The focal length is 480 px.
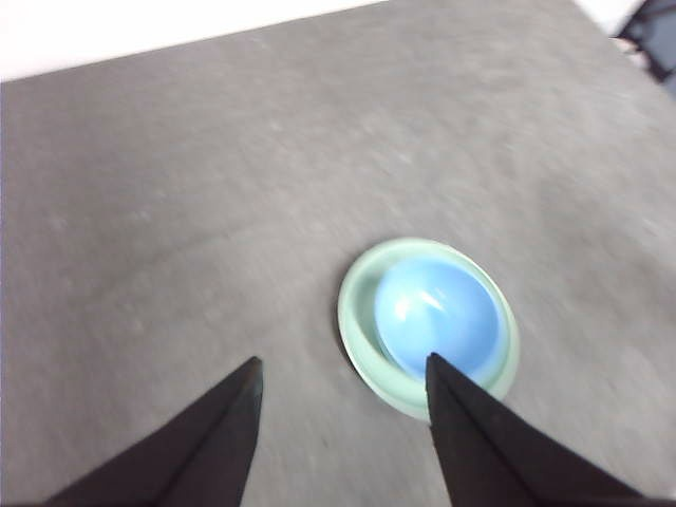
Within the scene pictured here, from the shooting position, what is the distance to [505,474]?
2.95 inches

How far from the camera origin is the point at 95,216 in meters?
0.501

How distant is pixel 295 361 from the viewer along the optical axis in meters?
0.482

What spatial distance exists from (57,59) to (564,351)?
67.7cm

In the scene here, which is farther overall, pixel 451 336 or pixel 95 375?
pixel 451 336

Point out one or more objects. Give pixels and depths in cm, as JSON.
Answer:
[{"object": "green plate", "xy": [364, 338], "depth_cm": 50.6}, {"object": "blue bowl", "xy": [435, 318], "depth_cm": 53.9}]

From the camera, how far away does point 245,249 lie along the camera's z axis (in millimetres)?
525

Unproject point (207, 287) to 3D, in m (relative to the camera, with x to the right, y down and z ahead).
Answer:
(-0.143, 0.035, 0.495)

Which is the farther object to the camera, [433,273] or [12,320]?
[433,273]

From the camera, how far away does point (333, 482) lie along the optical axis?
44.0 centimetres

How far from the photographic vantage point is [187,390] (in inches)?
17.52

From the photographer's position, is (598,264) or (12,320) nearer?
(12,320)

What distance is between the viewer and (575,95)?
0.792 meters

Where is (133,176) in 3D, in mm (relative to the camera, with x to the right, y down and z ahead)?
(-235, -85, 532)

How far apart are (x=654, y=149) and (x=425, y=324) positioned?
53.9 centimetres

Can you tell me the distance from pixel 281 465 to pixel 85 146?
400 millimetres

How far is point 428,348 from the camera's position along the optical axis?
1.711ft

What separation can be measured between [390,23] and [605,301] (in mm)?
516
